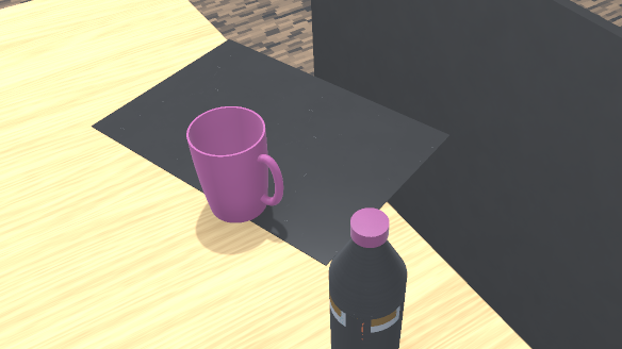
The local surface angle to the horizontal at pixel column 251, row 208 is 83 degrees.
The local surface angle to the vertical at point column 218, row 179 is 3 degrees.
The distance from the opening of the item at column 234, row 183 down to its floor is 11.2 cm.
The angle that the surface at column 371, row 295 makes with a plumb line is 26 degrees.
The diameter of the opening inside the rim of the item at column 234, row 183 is 8.3 cm.
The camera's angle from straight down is 46 degrees.
